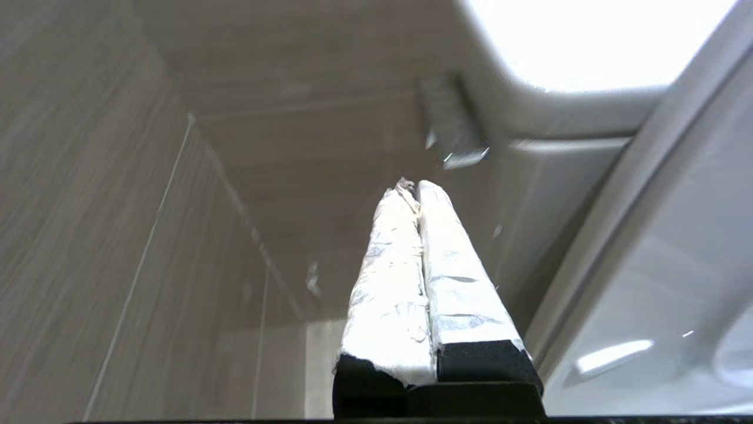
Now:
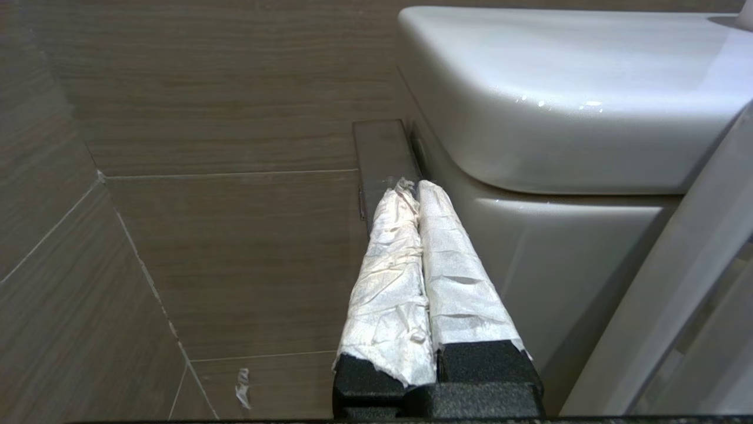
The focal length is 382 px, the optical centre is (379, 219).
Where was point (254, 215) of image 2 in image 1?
[316, 139]
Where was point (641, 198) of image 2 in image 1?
[614, 136]
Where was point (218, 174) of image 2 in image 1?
[285, 107]
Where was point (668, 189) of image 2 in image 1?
[631, 128]
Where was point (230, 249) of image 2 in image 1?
[298, 169]
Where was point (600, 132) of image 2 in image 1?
[589, 101]
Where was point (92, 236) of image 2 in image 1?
[196, 167]
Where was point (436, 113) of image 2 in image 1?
[483, 80]
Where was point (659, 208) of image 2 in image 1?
[623, 143]
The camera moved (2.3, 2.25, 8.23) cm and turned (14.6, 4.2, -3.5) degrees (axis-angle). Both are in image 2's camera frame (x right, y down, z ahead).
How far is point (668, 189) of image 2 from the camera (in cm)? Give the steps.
Match in image 1: (631, 128)
Lens distortion: small
With the camera's turn undone = (631, 128) rotated by (-14.6, -4.2, 3.5) degrees = (590, 242)
Shift in x = 590 − 668 = -78 px
Pixels from centre = 590 − 379 = 211 px
Depth = (focal length × move right − pixels from centre × move ahead) ÷ shift = (382 × 2.3 − 211 × 8.23) ÷ (-78) = (878.6 − 1736.53) ÷ (-78) = -857.93 ÷ (-78) = 11.0 cm
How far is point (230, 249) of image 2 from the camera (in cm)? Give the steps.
Match in image 1: (298, 169)
Lens distortion: small
With the camera's turn undone = (298, 169) rotated by (-14.6, -4.2, 3.5) degrees = (269, 261)
Shift in x = 269 − 230 = 39 px
Pixels from centre = 269 − 379 = -110 px
Depth = (focal length × move right − pixels from centre × move ahead) ÷ shift = (382 × 2.3 − (-110) × 8.23) ÷ 39 = (878.6 − (-905.3)) ÷ 39 = 1783.9 ÷ 39 = 45.7 cm
